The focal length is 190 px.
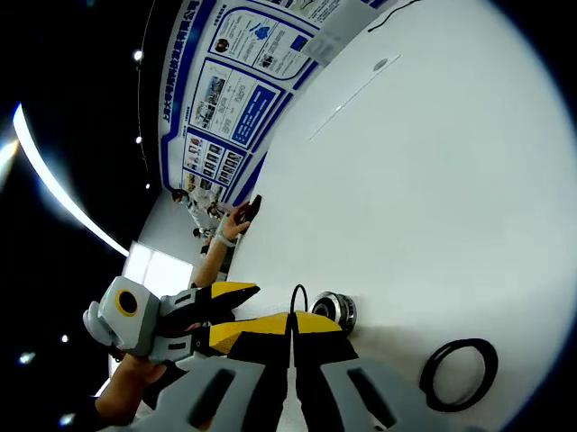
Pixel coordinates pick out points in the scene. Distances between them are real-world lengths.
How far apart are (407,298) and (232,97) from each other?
2511mm

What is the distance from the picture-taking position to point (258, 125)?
2250 mm

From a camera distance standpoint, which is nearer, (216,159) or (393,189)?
(393,189)

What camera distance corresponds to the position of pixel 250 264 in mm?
454

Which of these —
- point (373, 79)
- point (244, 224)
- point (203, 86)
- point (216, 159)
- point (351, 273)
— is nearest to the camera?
point (351, 273)

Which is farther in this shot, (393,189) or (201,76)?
(201,76)

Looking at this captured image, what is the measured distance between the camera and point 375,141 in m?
0.195

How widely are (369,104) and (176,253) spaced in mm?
4334

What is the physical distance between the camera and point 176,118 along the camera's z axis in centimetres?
212.7

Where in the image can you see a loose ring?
(462, 367)

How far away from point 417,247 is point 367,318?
0.065 meters

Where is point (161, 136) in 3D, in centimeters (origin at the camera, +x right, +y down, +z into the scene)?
(-220.8, -147.3, 243.2)

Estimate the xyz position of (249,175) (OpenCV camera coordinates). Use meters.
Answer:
(-0.732, -0.823, 3.138)

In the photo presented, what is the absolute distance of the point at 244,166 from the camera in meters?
2.953

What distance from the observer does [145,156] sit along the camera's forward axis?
2.652 meters

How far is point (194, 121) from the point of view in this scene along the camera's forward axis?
218.5cm

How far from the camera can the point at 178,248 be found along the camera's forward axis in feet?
11.887

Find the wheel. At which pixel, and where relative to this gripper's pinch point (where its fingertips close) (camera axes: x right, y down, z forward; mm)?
(334, 309), offset (28, 5, 9)

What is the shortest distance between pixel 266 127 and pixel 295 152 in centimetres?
211.6
